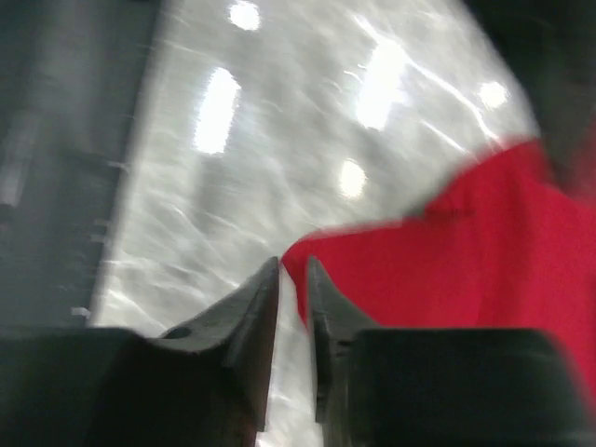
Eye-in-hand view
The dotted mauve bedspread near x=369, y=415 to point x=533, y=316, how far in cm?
No dotted mauve bedspread in view, so I can't say.
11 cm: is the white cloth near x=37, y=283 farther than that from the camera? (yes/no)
No white cloth in view, so I can't say.
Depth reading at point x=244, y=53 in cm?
24.7 cm.
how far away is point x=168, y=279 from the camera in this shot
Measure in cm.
25.5 cm.
